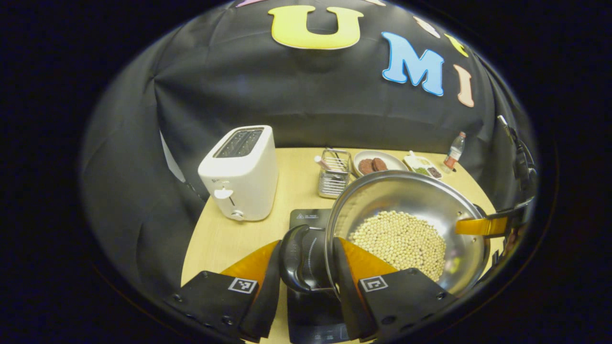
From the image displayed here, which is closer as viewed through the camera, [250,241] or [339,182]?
[250,241]

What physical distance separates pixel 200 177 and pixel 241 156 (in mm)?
97

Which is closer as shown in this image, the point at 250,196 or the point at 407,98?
the point at 250,196

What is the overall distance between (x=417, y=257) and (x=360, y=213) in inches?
4.95

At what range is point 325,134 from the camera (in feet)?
1.904

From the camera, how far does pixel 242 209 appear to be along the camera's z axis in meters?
0.303

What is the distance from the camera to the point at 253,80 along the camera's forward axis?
40.0 centimetres

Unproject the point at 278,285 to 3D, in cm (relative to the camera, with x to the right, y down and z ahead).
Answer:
(-1.9, 8.5, 7.3)

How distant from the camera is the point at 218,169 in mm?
244

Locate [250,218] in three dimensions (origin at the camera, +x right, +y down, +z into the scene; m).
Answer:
(-0.131, 0.122, 0.328)

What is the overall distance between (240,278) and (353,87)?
0.600m

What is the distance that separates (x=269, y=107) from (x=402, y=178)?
1.587ft

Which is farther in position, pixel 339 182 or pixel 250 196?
pixel 339 182

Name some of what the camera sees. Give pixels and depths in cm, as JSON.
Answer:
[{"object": "round steel pot", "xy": [406, 224], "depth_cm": 19.1}, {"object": "black side handle", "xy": [293, 258], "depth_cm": 10.3}]

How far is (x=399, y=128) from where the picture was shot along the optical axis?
0.542 m

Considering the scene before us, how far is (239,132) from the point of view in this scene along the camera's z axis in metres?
0.387

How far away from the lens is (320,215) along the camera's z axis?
313 millimetres

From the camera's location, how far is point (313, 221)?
30.2 cm
